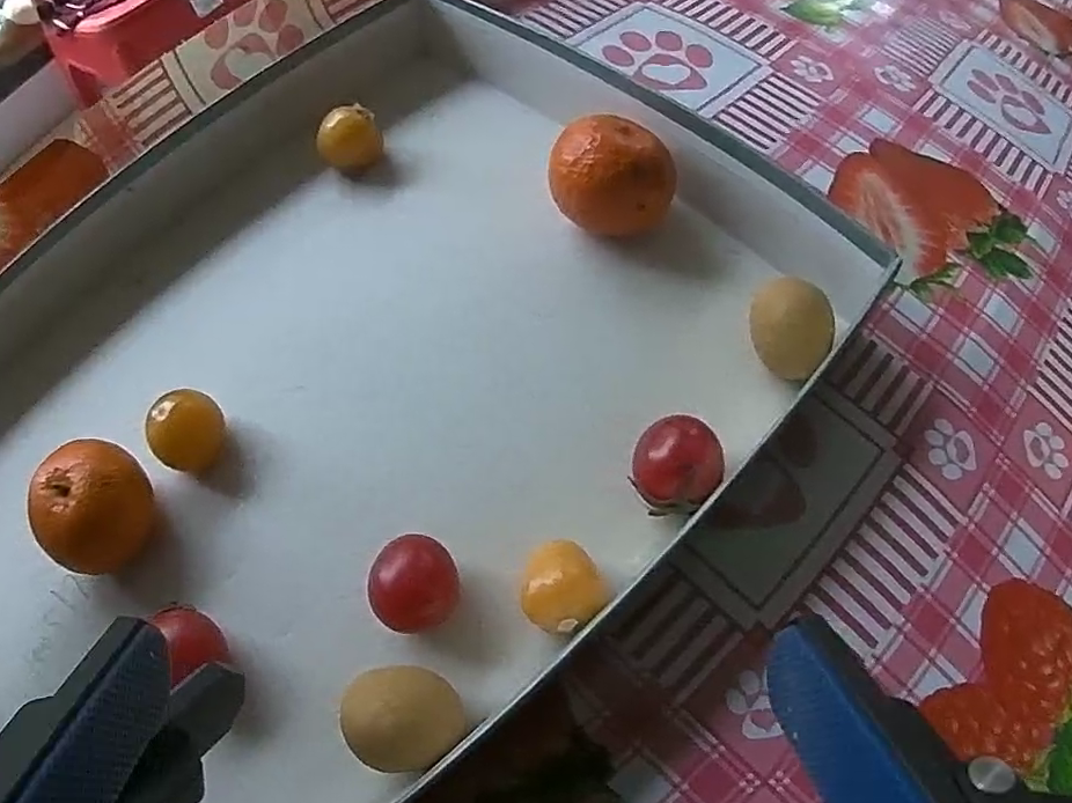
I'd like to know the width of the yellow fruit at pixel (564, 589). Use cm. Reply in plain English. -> The yellow fruit at pixel (564, 589) is approximately 2.0 cm in width.
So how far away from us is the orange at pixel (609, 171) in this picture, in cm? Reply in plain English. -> The range from the camera to the orange at pixel (609, 171) is 19.0 cm.
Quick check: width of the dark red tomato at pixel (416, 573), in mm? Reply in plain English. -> Width-wise, the dark red tomato at pixel (416, 573) comes in at 21 mm.
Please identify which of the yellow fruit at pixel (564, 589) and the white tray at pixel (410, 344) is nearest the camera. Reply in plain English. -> When the yellow fruit at pixel (564, 589) and the white tray at pixel (410, 344) are compared by distance to the camera, the closer is the yellow fruit.
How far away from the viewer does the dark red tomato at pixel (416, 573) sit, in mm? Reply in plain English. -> The distance from the camera to the dark red tomato at pixel (416, 573) is 159 mm.
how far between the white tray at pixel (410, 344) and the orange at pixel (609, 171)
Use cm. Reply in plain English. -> The straight-line distance between the white tray at pixel (410, 344) and the orange at pixel (609, 171) is 7.6 cm.
